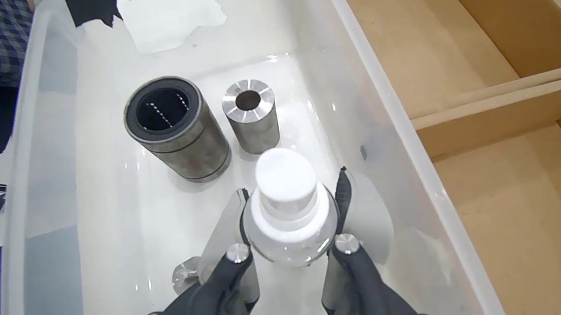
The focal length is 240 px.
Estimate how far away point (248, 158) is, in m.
0.219
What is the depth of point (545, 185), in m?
0.201
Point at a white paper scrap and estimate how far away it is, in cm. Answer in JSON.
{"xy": [173, 27], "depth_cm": 19.7}
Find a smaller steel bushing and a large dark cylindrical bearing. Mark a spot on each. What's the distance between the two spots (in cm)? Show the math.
Smaller steel bushing: at (251, 115), depth: about 17.2 cm
Large dark cylindrical bearing: at (173, 129), depth: about 14.8 cm
Difference in the image plane: about 4.6 cm
Depth difference = 17.2 - 14.8 = 2.4 cm
Total distance = sqrt(difference in the image plane^2 + depth difference^2) = sqrt(4.6^2 + 2.4^2) = 5.2 cm
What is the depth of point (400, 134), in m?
0.112
